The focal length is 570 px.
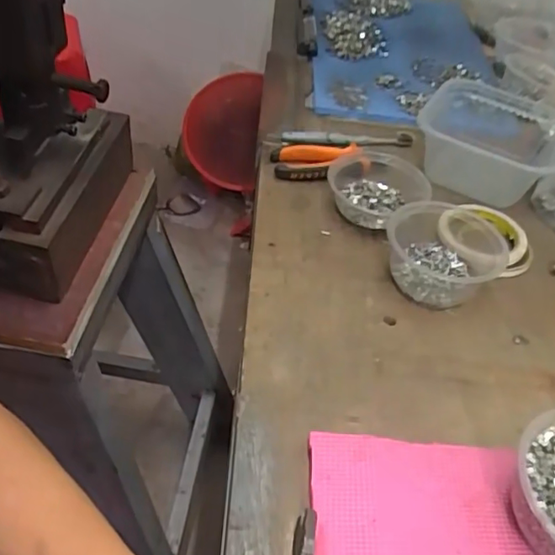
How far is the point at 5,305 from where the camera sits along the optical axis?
21.58 inches

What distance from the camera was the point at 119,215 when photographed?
0.648 meters

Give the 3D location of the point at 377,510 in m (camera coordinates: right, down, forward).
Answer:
(0.072, 0.166, 0.404)

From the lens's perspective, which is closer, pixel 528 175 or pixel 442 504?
pixel 442 504

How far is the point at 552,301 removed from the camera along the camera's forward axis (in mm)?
592

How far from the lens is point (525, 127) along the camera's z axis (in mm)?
784

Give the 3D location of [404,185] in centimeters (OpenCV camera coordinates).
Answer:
(14.8, -10.7, 65.8)

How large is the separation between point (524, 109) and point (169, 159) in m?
1.244

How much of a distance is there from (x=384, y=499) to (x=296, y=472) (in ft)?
0.220

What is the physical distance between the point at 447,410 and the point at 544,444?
0.091m

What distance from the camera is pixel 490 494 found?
42.2cm

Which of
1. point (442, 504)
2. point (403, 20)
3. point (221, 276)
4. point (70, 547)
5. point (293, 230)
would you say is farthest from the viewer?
point (221, 276)

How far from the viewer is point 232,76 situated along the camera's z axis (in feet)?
5.233

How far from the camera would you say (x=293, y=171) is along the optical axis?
2.218 ft

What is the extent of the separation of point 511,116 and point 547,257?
25.3 centimetres

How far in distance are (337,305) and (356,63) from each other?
523 mm

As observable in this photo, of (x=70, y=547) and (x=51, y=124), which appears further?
(x=51, y=124)

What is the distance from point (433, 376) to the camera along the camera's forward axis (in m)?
0.506

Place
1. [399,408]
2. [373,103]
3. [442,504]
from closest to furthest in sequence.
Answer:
[442,504], [399,408], [373,103]

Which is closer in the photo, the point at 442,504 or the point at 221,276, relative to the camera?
the point at 442,504

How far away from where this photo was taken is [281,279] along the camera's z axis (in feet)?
1.874

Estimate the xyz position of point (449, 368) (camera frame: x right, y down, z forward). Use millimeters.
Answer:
(156, 83, 512)

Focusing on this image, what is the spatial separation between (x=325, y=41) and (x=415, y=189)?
1.358ft
